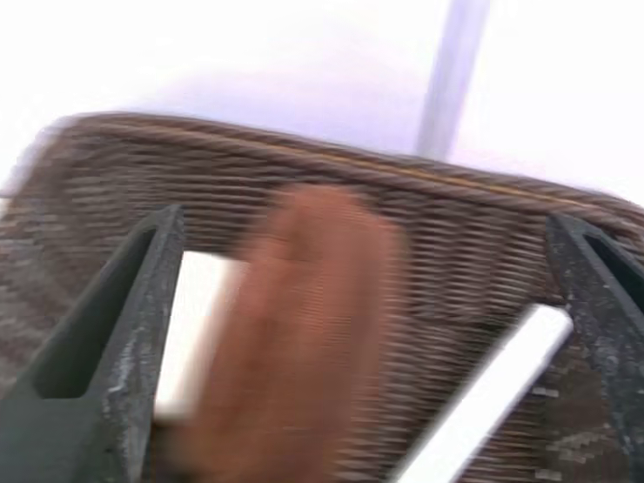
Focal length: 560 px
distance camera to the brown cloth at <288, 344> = 23 cm.
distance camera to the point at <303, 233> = 24 cm.
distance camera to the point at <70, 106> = 30 cm.
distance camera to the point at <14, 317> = 23 cm.
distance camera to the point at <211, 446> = 24 cm.
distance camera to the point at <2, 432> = 7 cm.
